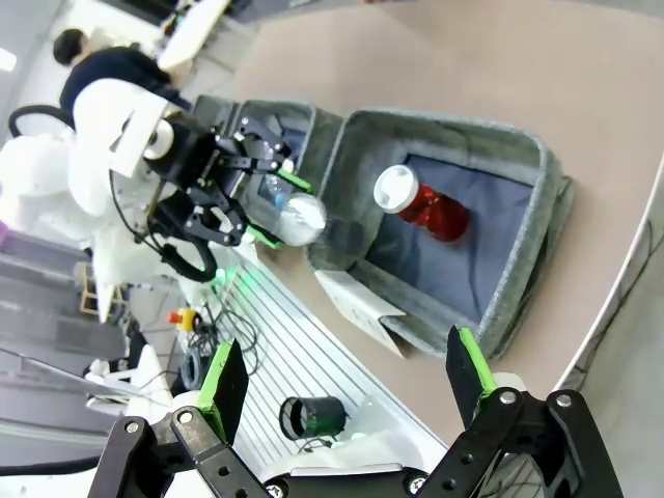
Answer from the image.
grip width for the red can seen at [405, 197]	4.4 cm
